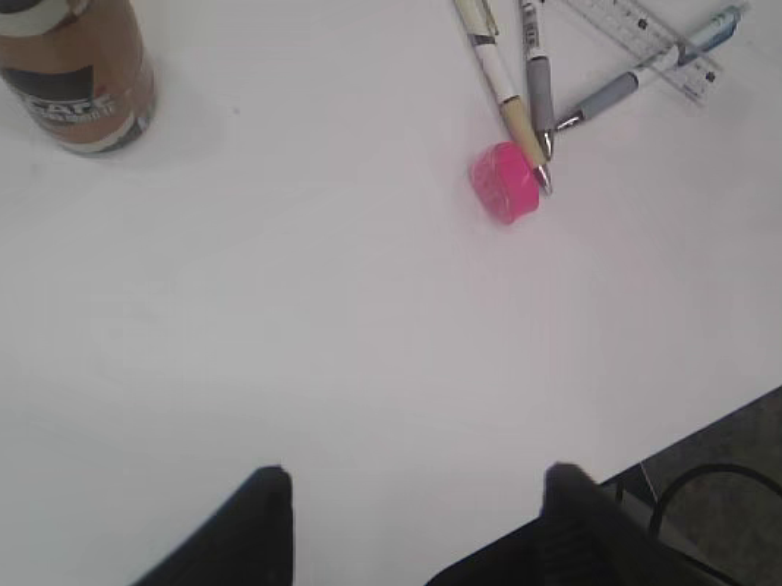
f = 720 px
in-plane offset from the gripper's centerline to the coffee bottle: 0.124 m left, 0.070 m up.
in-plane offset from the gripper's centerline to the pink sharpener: 0.043 m right, 0.015 m up.
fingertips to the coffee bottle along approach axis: 0.177 m.
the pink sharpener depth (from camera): 0.358 m.
